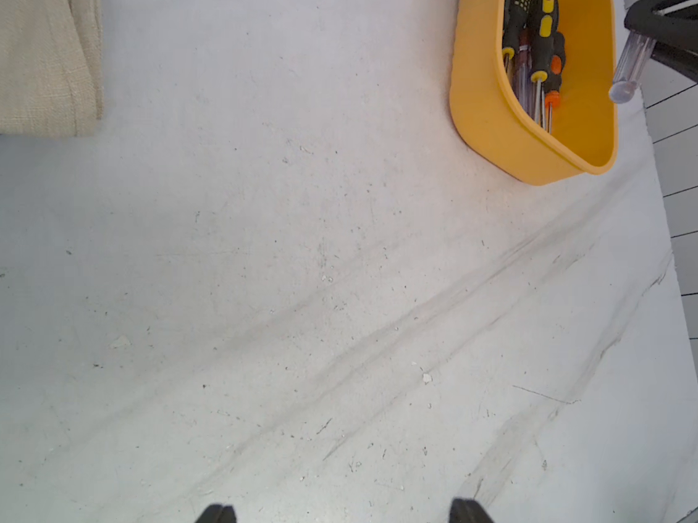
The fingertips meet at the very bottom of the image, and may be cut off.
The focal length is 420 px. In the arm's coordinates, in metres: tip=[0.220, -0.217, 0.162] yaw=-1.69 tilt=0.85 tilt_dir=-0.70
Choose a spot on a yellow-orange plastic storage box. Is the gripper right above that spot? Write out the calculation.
Yellow-orange plastic storage box: pixel (498, 130)
Going straight down, the gripper lands at: (178, 437)
Offset right in the picture ≈ 0.219 m
Offset up in the picture ≈ 0.208 m
Picture right, in the arm's axes = (cos(yaw), sin(yaw)) = (cos(-1.69), sin(-1.69)) = (-0.119, -0.993)
Picture up, in the arm's axes = (-sin(yaw), cos(yaw)) = (0.993, -0.119)
Move = offset right × picture right + offset up × picture up = 0.219 × (-0.119, -0.993) + 0.208 × (0.993, -0.119) = (0.180, -0.242) m
New position = tip + move = (0.220, -0.217) + (0.180, -0.242) = (0.400, -0.459) m
Distance to move = √(0.180² + (-0.242)²) = 0.302 m
Lined up (within 0.02 m)? 0.302 ≥ 0.02, so no
